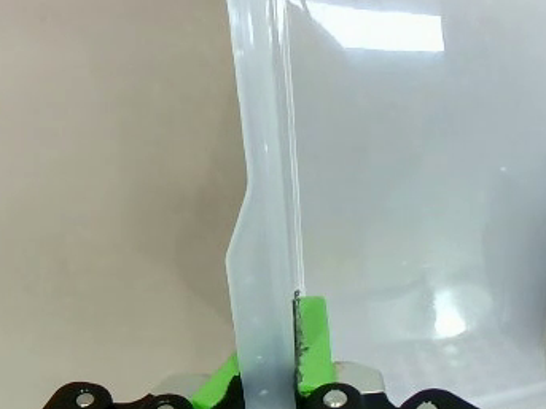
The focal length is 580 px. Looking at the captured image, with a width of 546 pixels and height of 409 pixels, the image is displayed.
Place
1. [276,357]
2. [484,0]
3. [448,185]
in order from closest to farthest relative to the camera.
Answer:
1. [276,357]
2. [484,0]
3. [448,185]

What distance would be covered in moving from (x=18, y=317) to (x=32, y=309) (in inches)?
0.41

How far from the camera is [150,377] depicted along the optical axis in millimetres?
261

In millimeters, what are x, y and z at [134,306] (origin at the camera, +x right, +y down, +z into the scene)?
(-60, 45, 244)

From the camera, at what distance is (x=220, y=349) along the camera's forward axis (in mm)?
252

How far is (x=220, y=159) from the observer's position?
215mm

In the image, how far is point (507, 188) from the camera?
0.634 feet

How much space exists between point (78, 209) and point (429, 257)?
13.8 centimetres

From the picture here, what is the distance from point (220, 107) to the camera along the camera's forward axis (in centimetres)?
20.6

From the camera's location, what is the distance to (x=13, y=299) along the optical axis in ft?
0.810

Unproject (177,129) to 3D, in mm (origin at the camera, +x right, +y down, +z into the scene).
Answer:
(-36, -28, 211)

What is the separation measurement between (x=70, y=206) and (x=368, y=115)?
0.125 m

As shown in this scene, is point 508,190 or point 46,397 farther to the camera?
point 46,397

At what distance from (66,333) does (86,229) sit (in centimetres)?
5.8

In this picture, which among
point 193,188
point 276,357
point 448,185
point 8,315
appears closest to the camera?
point 276,357

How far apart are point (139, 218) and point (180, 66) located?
2.54 inches

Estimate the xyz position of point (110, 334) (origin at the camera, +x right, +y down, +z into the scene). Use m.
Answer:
(-0.073, 0.060, 0.251)

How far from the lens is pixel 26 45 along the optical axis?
0.200 m

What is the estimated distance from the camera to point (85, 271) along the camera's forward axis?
0.238 metres

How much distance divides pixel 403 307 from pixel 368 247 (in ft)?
0.102

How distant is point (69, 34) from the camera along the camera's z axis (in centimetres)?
19.8

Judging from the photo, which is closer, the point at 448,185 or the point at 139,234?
the point at 448,185

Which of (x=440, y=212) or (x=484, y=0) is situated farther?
(x=440, y=212)
